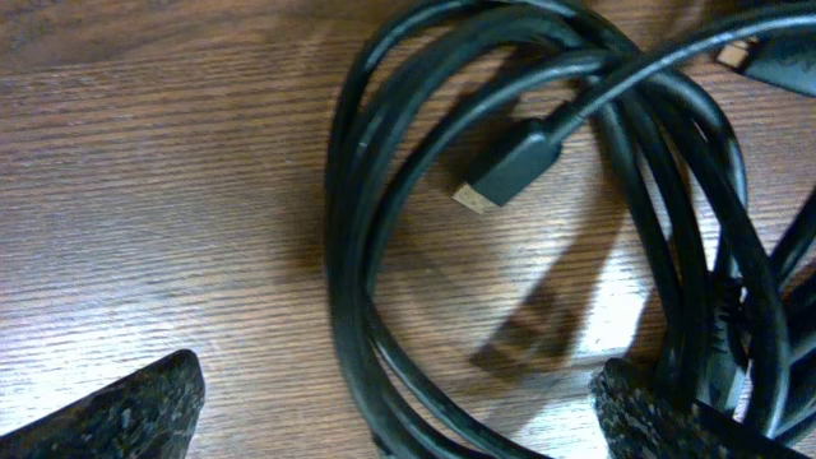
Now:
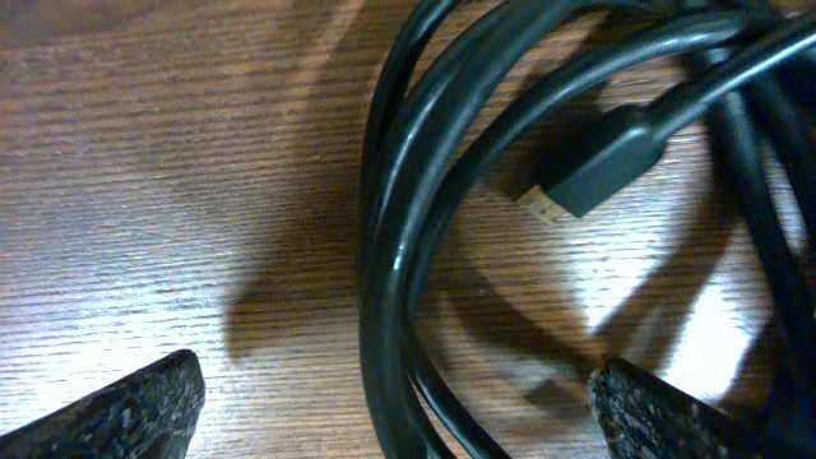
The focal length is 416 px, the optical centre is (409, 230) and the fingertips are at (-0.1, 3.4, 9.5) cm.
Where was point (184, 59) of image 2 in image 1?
[173, 83]
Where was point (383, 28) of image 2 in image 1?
[340, 58]
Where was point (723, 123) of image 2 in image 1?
[605, 131]
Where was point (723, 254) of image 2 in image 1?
[618, 234]
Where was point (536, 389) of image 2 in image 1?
[478, 353]
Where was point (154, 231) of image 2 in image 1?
[147, 229]
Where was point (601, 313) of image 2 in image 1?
[526, 285]
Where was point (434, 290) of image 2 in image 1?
[389, 271]
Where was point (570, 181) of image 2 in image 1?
[490, 179]
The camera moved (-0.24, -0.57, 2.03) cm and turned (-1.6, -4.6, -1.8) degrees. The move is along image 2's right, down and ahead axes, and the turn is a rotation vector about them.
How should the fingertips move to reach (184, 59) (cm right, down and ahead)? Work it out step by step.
Match in image 1: (173, 83)
Lens distortion: small
Corrected for the turn = (173, 83) rotated by (1.6, 4.6, 1.8) degrees = (218, 69)
Disparity in x = 218 − 184 = 34 px
Pixels from centre = 218 − 409 = -191 px
Depth = (focal length × move right − pixels from centre × move ahead) ÷ disparity = (416 × (-0.24) − (-191) × 2.03) ÷ 34 = (-99.84 − (-387.73)) ÷ 34 = 287.89 ÷ 34 = 8.5 cm
Right of the camera = (x − centre x) × depth ÷ focal length = (184 − 409) × 8.5 ÷ 416 = -4.6 cm
Down from the camera = (y − centre y) × depth ÷ focal length = (59 − 230) × 8.5 ÷ 416 = -3.5 cm
Offset = (right, down, depth) − fingertips = (-4.6, -3.5, 8.5) − (-0.1, 3.4, 9.5) = (-4.5, -6.9, -1.0) cm
Would the fingertips close on that exact spot? no
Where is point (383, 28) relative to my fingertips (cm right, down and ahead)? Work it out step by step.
Match in image 1: (340, 58)
Lens distortion: small
Corrected for the turn = (340, 58) rotated by (1.6, 4.6, 1.8) degrees = (379, 44)
Disparity in y = 44 − 28 = 16 px
Pixels from centre = 44 − 230 = -186 px
Depth = (focal length × move down − pixels from centre × move ahead) ÷ disparity = (416 × (-0.57) − (-186) × 2.03) ÷ 16 = (-237.12 − (-377.58)) ÷ 16 = 140.46 ÷ 16 = 8.8 cm
Right of the camera = (x − centre x) × depth ÷ focal length = (383 − 409) × 8.8 ÷ 416 = -0.6 cm
Down from the camera = (y − centre y) × depth ÷ focal length = (28 − 230) × 8.8 ÷ 416 = -4.3 cm
Offset = (right, down, depth) − fingertips = (-0.6, -4.3, 8.8) − (-0.1, 3.4, 9.5) = (-0.5, -7.7, -0.7) cm
Would the fingertips close on that exact spot? no
